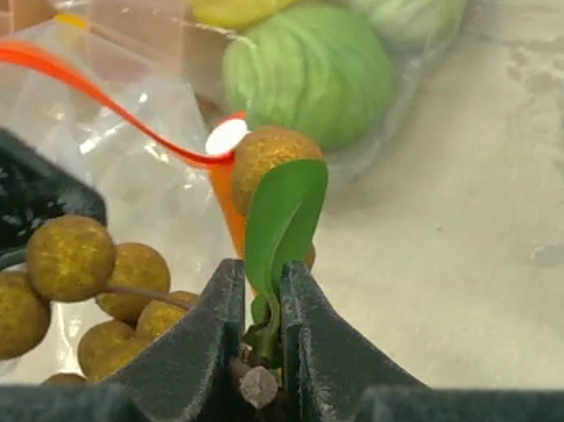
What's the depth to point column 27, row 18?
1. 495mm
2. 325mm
1.
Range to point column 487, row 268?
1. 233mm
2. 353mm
2.
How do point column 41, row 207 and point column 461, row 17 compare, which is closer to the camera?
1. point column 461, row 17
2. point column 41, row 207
2.
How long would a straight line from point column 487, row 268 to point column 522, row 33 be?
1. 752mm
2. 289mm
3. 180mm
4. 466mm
3.
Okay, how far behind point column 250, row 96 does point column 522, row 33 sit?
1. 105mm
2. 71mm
2.
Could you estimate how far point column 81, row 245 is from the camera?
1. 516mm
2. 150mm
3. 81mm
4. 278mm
2.
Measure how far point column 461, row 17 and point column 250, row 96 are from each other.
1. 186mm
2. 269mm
1.
